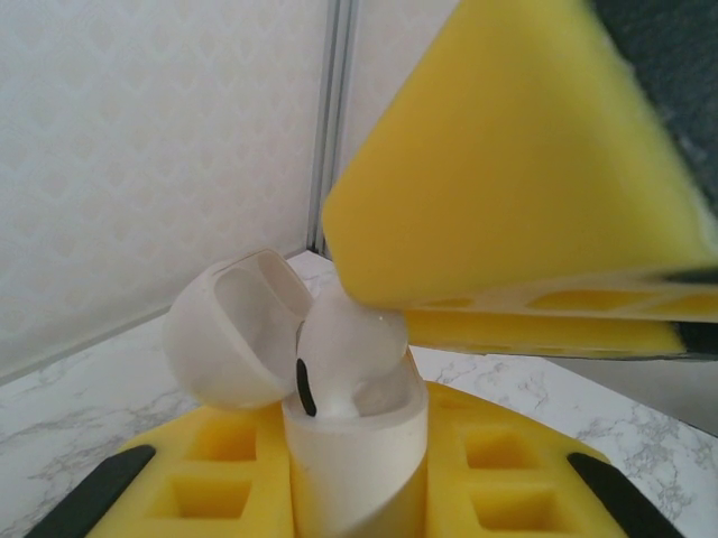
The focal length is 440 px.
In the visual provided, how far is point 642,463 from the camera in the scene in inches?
18.82

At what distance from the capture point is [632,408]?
1.831ft

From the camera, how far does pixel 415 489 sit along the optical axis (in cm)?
6.1

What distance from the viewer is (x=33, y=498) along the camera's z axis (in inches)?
14.05

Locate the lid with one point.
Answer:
(230, 332)

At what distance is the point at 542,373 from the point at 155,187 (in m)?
0.56

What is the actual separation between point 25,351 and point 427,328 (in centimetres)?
57.4

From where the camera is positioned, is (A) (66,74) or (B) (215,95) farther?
(B) (215,95)

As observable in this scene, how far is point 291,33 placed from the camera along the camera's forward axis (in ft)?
2.10

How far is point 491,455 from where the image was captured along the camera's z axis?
0.07m

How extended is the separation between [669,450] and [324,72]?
2.345ft

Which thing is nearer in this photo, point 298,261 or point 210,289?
point 210,289

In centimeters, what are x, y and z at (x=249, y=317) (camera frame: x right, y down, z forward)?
(-1.7, 0.8, 7.2)

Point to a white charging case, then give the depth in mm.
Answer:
(359, 448), 57 mm

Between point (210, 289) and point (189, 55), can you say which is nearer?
point (210, 289)

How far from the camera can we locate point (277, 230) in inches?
31.35

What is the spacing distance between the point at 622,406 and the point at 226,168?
62.3 centimetres

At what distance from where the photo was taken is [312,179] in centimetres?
82.5

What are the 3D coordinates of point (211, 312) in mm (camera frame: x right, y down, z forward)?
(-21, 6, 63)
